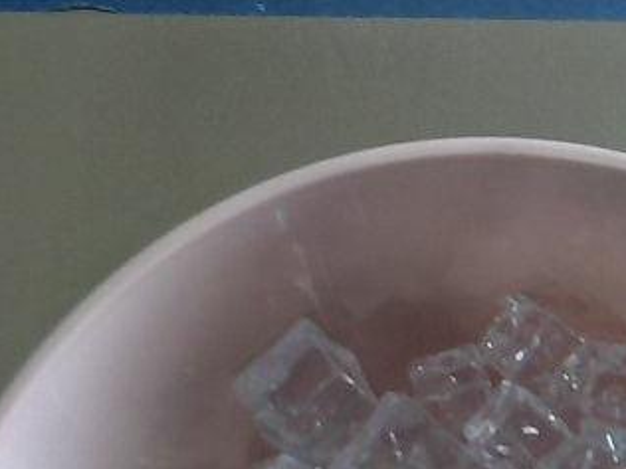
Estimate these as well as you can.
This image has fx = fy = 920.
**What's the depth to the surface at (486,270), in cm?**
20.4 cm

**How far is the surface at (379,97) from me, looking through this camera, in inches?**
10.8 in

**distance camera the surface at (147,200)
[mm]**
272 mm

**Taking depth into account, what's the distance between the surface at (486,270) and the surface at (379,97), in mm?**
89 mm

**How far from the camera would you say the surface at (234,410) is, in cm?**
21.8 cm

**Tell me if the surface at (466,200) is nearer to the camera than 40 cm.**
yes

